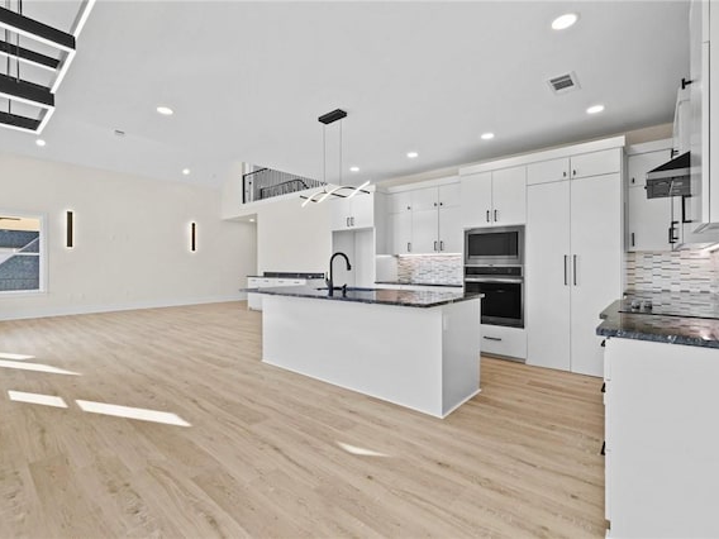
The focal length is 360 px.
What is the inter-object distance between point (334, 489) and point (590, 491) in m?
1.33

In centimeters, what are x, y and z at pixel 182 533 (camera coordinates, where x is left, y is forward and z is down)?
(77, 157, 115)

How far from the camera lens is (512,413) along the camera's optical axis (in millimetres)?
2852

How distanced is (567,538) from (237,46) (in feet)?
11.4

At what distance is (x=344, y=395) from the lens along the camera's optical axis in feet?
10.7

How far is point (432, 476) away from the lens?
200 cm

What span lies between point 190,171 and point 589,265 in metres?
9.61

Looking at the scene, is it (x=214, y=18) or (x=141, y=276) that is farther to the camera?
(x=141, y=276)

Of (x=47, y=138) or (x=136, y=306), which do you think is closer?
(x=47, y=138)

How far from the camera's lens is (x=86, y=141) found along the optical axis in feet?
25.5

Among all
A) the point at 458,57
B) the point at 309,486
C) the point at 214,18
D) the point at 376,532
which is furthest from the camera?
the point at 458,57

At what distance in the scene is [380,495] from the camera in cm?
184

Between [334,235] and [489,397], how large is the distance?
4313 millimetres

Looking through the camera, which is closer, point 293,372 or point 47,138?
point 293,372

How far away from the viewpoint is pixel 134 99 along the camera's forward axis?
3.44 metres

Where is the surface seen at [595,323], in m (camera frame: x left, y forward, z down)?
(-2.53, 3.85, 0.57)

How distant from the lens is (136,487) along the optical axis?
6.24 feet

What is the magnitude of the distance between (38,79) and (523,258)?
5.24 metres

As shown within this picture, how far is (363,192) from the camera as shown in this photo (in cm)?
597

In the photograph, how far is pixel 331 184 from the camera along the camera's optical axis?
7351 mm

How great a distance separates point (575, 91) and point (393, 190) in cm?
310

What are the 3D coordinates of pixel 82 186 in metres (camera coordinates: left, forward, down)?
(6.52, 8.48, -1.96)

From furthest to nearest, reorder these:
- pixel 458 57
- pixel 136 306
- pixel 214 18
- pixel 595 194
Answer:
pixel 136 306 > pixel 595 194 > pixel 458 57 > pixel 214 18
